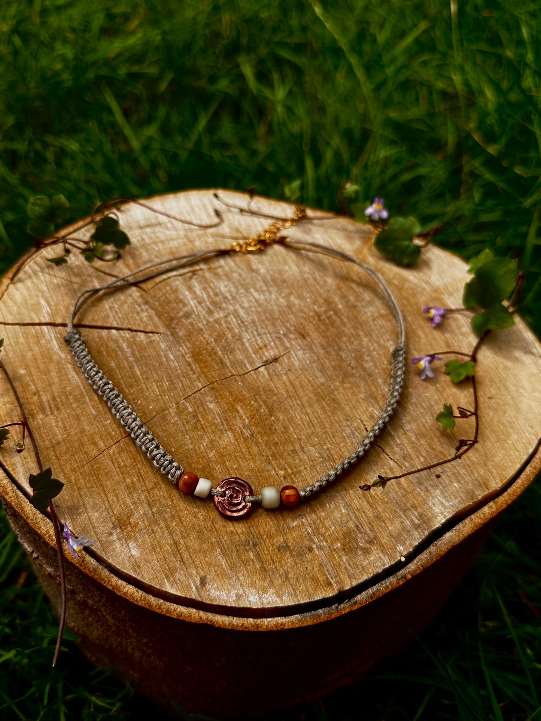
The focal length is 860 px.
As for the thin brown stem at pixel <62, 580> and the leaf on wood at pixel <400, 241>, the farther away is the leaf on wood.
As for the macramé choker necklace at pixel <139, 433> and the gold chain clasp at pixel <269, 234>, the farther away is the gold chain clasp.
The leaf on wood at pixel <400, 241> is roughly 2.0 cm across.
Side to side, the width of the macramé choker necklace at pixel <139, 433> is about 11.4 cm.
